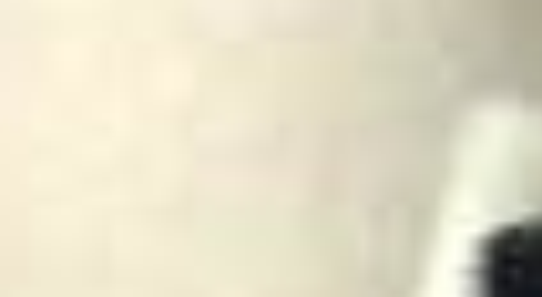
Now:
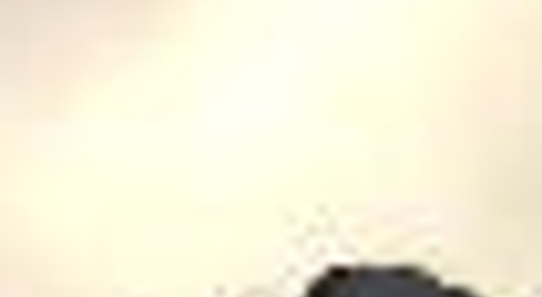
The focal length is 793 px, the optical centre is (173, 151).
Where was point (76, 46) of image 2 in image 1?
out of view
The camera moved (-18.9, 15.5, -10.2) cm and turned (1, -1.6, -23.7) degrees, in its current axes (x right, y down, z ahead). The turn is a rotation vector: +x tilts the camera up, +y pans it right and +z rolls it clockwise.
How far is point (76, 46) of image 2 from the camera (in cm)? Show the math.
In image 1: out of view, so can't triangulate
Depth by eye ≈ 29.8 cm
